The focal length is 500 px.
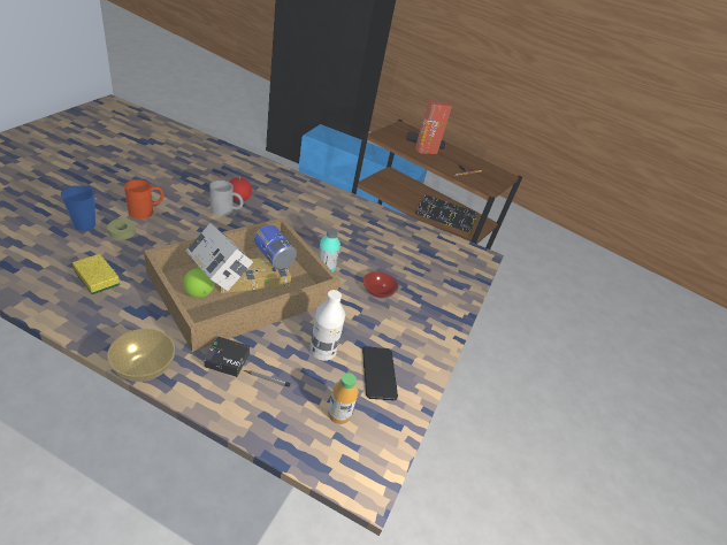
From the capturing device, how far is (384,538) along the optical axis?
147.9cm

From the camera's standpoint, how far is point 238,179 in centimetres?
158.4

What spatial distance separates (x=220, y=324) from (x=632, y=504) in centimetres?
155.3

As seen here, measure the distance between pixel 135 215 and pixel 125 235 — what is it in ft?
0.33

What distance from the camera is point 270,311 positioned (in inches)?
47.58

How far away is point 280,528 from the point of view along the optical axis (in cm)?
144.1

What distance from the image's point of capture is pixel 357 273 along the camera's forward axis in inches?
57.42

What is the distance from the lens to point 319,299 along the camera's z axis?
1.30 meters

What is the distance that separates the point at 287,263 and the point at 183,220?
0.39 metres

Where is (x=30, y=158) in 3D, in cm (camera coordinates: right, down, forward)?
(-106.7, -36.6, 159.0)

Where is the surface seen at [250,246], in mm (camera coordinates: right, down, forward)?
(-328, -74, 1440)

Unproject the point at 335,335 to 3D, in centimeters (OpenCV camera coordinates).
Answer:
(-6.6, 14.2, 113.5)

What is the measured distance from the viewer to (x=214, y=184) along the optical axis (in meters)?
1.53

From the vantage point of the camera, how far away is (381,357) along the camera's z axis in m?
1.22

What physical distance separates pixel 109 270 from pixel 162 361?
31.7 centimetres

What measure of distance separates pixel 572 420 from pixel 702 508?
49.5cm

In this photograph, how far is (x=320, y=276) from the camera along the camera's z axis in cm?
135.5

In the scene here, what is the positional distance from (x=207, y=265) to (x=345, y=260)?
1.461 feet
